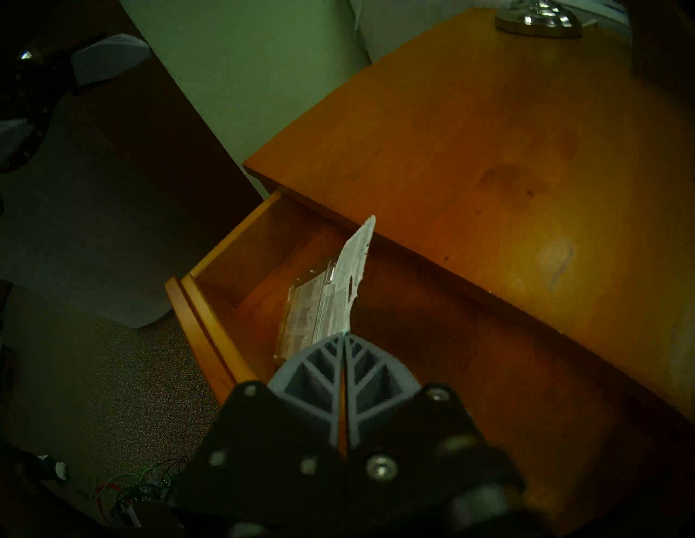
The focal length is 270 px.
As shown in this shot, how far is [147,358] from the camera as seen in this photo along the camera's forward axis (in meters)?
1.061

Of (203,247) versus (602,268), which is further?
(203,247)

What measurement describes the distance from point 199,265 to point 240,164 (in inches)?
19.34

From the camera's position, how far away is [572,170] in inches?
6.21

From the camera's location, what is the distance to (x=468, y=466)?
0.159ft

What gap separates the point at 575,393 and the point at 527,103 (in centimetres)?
25.3

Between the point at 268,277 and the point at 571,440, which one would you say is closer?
the point at 571,440

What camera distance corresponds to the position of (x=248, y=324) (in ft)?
1.017

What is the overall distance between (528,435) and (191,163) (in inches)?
29.34

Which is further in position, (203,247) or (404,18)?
(203,247)

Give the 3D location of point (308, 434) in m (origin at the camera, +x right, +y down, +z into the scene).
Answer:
(-0.009, 0.041, 0.062)

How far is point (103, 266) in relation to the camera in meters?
0.827

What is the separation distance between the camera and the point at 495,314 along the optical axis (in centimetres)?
22.2

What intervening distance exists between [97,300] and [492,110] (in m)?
1.324

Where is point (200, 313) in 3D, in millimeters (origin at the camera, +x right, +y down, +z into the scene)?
(-134, 44, 240)

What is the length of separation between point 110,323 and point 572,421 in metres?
1.868

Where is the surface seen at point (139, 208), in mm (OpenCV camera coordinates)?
(-705, -201, 834)

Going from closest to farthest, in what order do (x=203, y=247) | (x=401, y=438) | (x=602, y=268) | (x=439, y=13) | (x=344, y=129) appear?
(x=401, y=438)
(x=602, y=268)
(x=344, y=129)
(x=439, y=13)
(x=203, y=247)

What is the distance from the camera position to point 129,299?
0.977m

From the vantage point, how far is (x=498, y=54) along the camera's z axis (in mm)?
282

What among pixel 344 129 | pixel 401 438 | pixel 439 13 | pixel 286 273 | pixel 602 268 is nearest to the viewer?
pixel 401 438

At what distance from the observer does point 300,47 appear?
639 mm

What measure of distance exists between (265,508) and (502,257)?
0.157 metres
